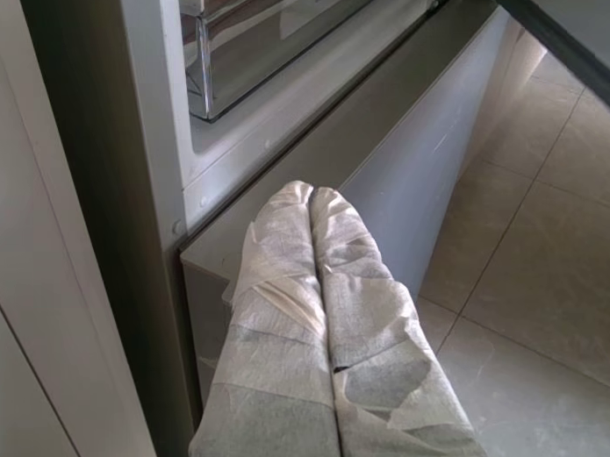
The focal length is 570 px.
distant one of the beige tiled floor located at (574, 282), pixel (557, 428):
the beige tiled floor located at (574, 282)
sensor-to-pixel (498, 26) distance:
741 mm
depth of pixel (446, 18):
665 mm
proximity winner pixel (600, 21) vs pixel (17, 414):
pixel (17, 414)
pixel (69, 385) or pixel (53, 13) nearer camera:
pixel (53, 13)
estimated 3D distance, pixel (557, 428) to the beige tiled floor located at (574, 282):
397 mm
